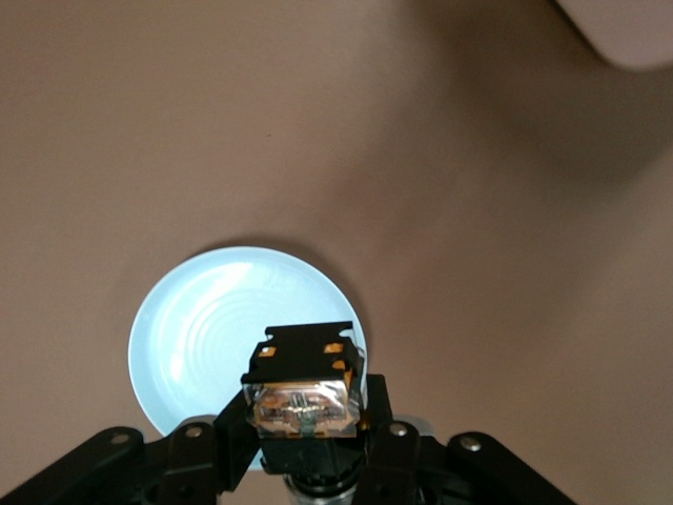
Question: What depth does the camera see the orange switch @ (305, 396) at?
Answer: 11.7 centimeters

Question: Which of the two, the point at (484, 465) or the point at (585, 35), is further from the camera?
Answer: the point at (585, 35)

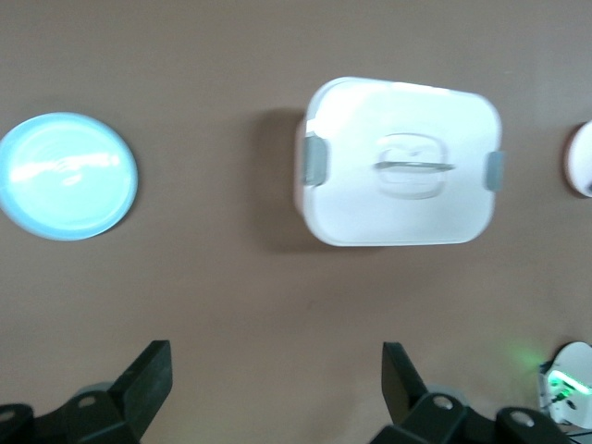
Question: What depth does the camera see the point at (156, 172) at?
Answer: 57.8 centimeters

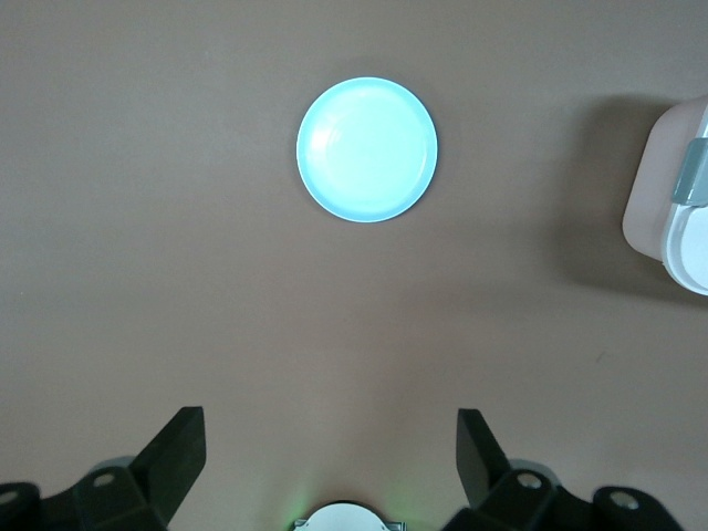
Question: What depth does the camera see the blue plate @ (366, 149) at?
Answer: 57.3 centimeters

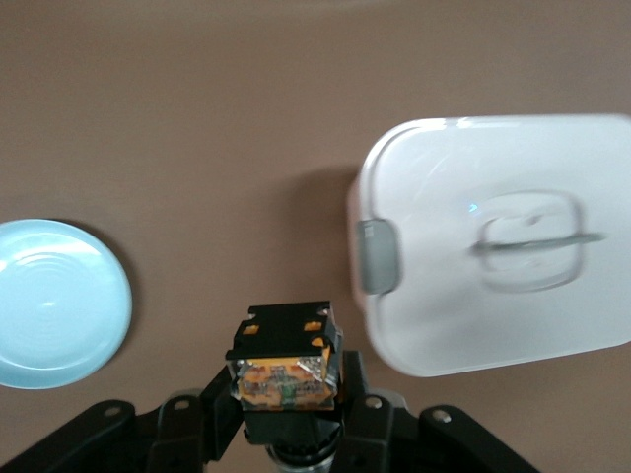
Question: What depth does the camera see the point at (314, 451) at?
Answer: 13.0 centimeters

